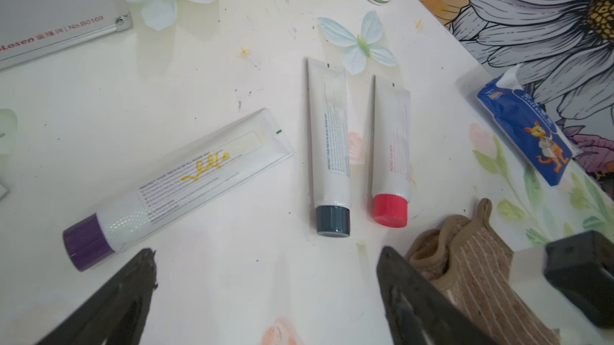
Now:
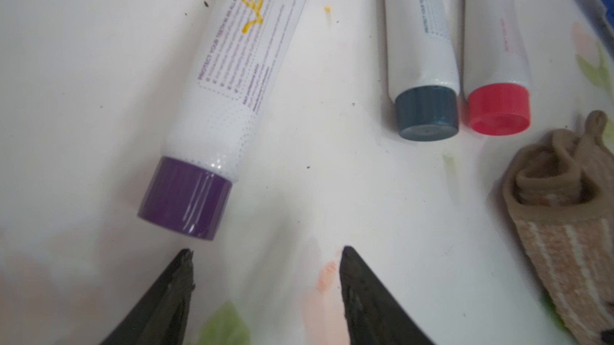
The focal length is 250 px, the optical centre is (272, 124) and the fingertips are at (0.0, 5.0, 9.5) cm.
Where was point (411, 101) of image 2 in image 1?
[320, 214]
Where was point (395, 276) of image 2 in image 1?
[315, 337]
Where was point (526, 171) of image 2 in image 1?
[419, 253]
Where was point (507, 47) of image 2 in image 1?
[392, 167]
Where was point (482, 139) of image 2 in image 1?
[385, 229]
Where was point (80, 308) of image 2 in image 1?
out of view
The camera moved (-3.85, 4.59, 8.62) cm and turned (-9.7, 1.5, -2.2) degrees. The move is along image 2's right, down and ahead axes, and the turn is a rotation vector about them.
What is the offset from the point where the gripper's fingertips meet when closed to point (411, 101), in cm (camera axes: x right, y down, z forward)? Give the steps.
In image 1: (320, 214)
Lens distortion: small
Corrected for the turn = (320, 214) rotated by (9.7, -1.5, 2.2) degrees = (309, 170)
Parallax in x = 309 - 411 = -102 px
Pixels from centre = 309 - 272 = 37 px
Depth = (focal length · move right - pixels from centre · move ahead) / parallax = (250 · (-3.85) - 37 · 8.62) / (-102) = (-962.5 - 318.94) / (-102) = -1281.44 / (-102) = 12.6 cm
Right of the camera = (x - centre x) · depth / focal length = (411 - 272) · 12.6 / 250 = 7.0 cm
Down from the camera = (y - centre y) · depth / focal length = (101 - 124) · 12.6 / 250 = -1.2 cm
From the fingertips = (right, down, depth) - fingertips = (7.0, -1.2, 12.6) - (0.0, 5.0, 9.5) = (7.0, -6.2, 3.1) cm
Would the fingertips close on that exact spot? no
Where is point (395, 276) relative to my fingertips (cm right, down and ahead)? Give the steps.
In image 1: (315, 337)
Lens distortion: small
Corrected for the turn = (315, 337) rotated by (9.7, -1.5, 2.2) degrees = (297, 273)
Parallax in x = 297 - 395 = -98 px
Pixels from centre = 297 - 272 = 25 px
Depth = (focal length · move right - pixels from centre · move ahead) / parallax = (250 · (-3.85) - 25 · 8.62) / (-98) = (-962.5 - 215.5) / (-98) = -1178 / (-98) = 12.0 cm
Right of the camera ≈ 6.0 cm
Down from the camera ≈ 6.9 cm
From the fingertips = (right, down, depth) - fingertips = (6.0, 6.9, 12.0) - (0.0, 5.0, 9.5) = (6.0, 1.9, 2.5) cm
Would the fingertips close on that exact spot? no
